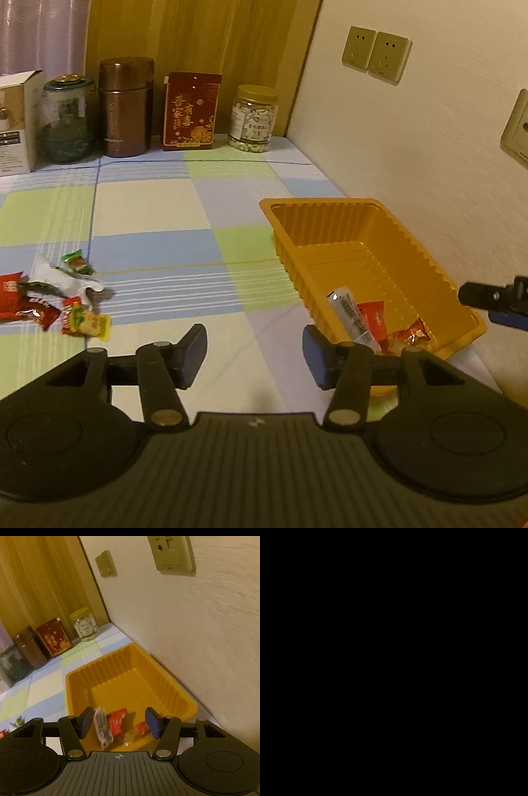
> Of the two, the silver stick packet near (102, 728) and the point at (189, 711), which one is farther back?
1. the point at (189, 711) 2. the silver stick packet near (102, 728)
2
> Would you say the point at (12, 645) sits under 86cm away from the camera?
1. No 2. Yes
2
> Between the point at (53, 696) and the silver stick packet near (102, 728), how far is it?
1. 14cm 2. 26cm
2
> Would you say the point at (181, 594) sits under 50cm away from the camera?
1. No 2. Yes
2
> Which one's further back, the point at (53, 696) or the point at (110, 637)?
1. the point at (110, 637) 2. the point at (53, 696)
1
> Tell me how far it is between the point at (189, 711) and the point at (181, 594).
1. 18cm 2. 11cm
1
